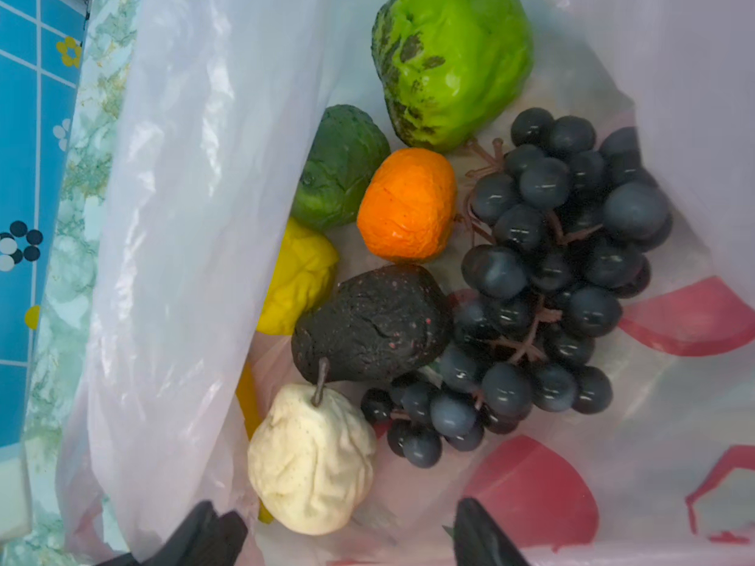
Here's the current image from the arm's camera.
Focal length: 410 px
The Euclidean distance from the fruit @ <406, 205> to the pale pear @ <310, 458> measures 4.3 in.
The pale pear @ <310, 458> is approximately 2.3 in in width.
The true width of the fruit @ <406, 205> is 1.6 in.
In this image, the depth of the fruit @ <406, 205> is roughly 7.0 in.
